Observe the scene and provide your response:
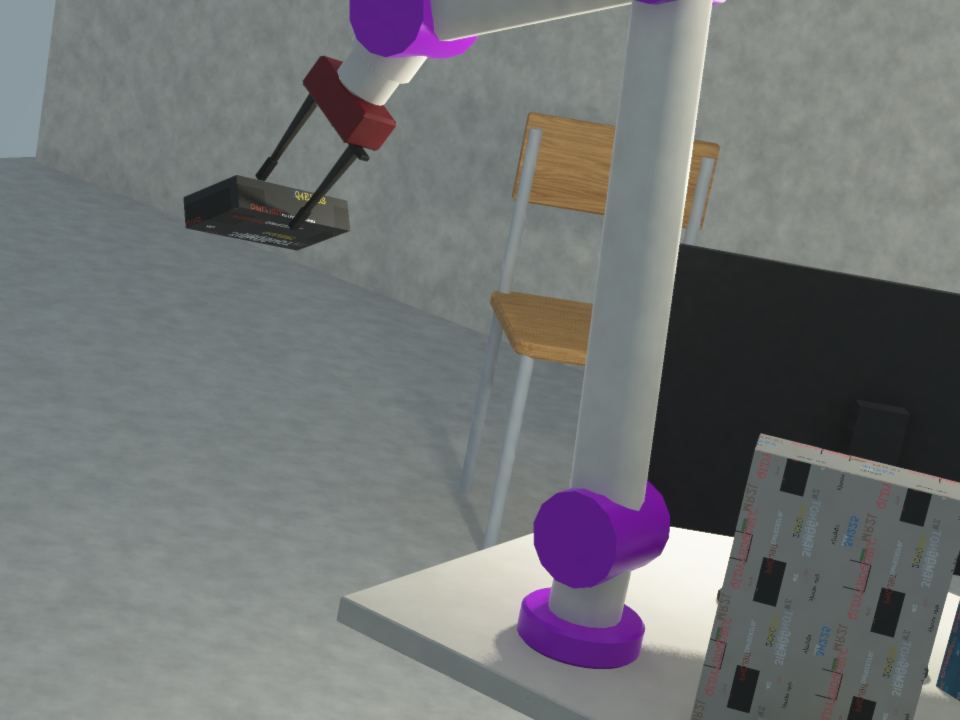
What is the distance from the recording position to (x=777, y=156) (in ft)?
16.31

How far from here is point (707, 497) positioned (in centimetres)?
211.8

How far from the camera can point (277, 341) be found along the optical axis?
16.808 feet

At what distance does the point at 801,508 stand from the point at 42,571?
1980 mm

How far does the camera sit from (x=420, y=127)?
5.66 m

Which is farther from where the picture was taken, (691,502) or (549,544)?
(691,502)

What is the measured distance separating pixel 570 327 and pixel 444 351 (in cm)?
140.8

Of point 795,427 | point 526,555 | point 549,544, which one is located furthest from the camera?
point 526,555

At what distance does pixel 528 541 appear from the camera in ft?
7.50

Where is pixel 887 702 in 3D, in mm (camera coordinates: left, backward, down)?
(-384, -1818, 323)

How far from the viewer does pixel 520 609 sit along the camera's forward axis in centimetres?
201.9

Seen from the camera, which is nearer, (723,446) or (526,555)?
(723,446)

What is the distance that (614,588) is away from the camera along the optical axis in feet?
6.48

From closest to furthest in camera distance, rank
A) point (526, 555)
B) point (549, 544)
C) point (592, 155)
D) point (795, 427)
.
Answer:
point (549, 544) < point (795, 427) < point (526, 555) < point (592, 155)

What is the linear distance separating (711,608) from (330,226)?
0.61 m

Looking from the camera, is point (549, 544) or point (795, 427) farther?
point (795, 427)

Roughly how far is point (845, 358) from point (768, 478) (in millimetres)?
329

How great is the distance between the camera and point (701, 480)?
2112 mm

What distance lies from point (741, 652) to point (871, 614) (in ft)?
0.42

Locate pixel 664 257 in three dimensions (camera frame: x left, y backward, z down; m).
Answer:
(-0.182, -1.899, -0.101)

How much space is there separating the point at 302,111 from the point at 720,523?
2.152 feet

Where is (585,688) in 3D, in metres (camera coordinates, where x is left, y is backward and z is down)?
(-0.105, -1.920, 0.327)

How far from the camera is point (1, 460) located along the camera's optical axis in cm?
391.8
